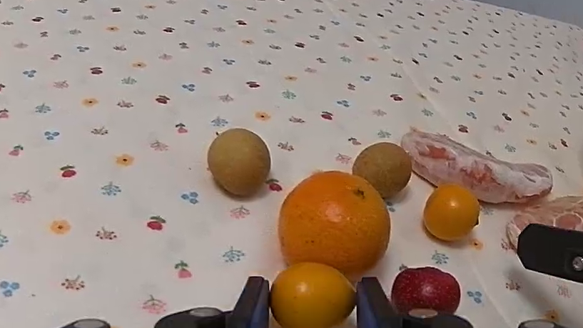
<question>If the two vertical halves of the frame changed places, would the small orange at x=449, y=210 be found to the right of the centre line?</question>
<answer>no</answer>
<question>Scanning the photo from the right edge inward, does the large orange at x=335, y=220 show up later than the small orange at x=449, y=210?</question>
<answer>yes</answer>
